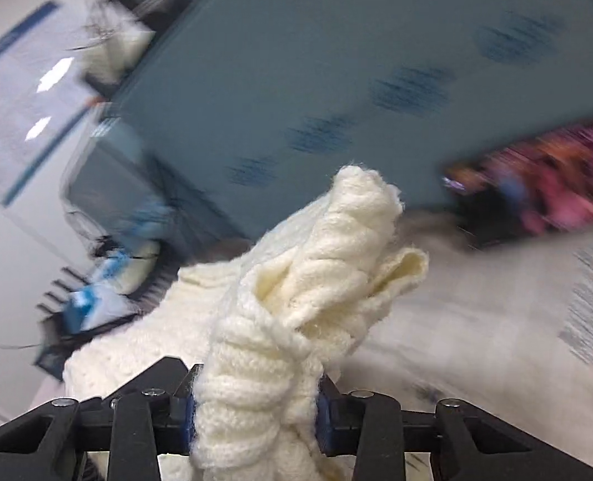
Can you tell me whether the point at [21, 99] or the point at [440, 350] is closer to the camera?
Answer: the point at [440, 350]
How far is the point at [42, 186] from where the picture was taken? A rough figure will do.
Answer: 195 centimeters
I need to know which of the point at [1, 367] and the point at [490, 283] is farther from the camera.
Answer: the point at [1, 367]
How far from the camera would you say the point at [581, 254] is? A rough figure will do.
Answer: 25 centimeters
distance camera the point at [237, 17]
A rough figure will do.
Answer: 27 centimeters
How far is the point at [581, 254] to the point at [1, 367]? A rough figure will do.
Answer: 233 centimeters
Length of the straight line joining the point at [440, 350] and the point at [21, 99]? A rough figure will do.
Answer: 247 centimeters
